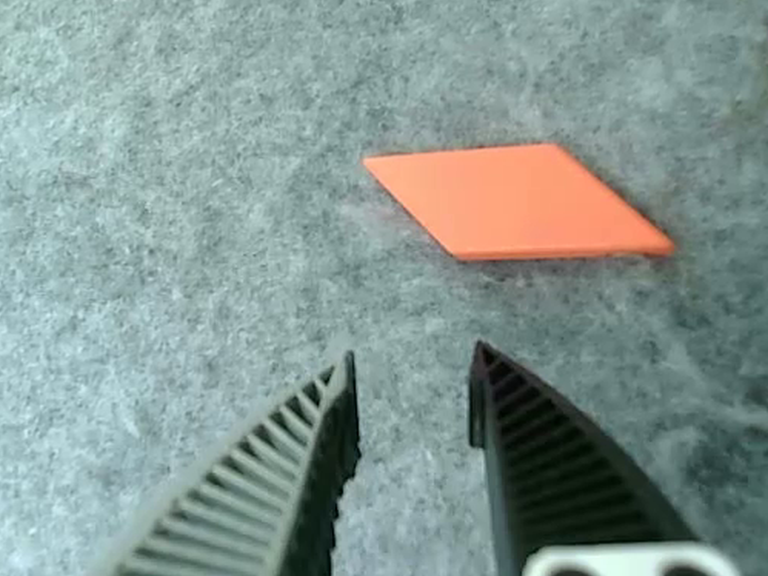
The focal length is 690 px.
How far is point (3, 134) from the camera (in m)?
0.216
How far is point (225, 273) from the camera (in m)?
0.179
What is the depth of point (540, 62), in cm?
16.2
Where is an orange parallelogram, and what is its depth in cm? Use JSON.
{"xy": [519, 202], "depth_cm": 14.9}
